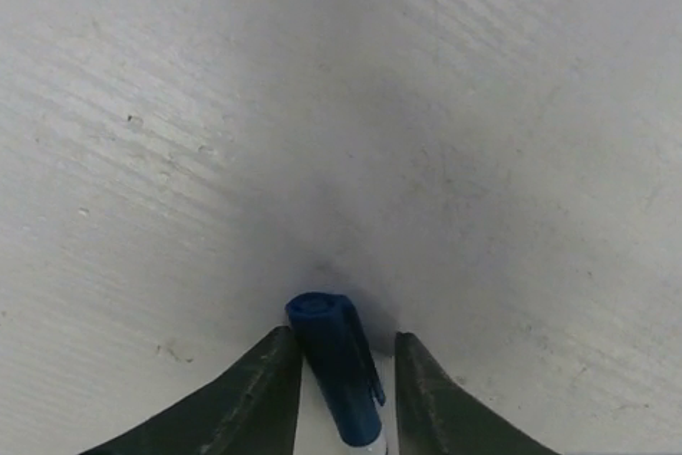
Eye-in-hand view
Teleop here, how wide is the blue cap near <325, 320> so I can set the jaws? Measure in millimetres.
14 mm
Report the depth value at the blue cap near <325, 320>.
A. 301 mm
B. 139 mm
B
